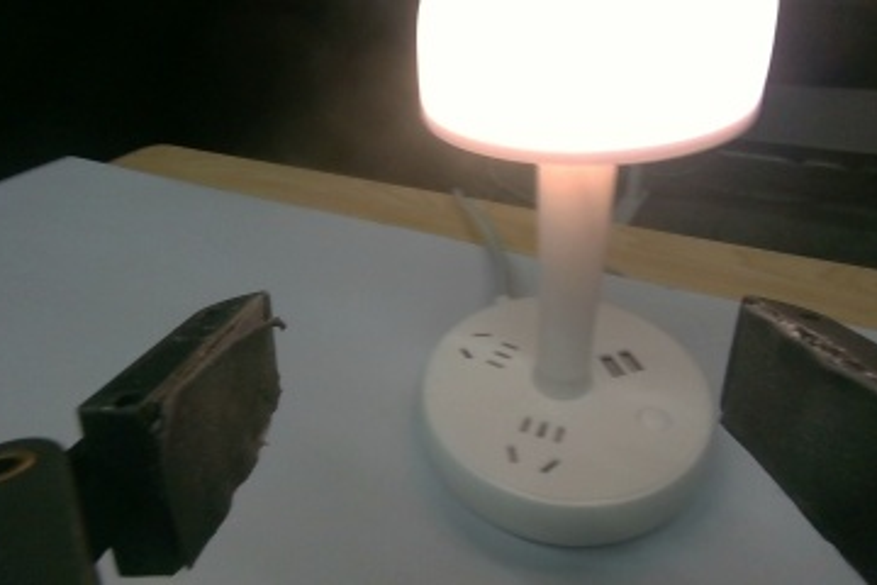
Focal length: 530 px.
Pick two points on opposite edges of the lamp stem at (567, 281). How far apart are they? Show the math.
Actual span ≈ 2.0 cm
Edges: (542, 281), (601, 281)
Span in the image = 601 - 542 = 59 px
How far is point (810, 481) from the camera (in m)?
0.075
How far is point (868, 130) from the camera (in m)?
1.392
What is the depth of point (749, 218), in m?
1.581
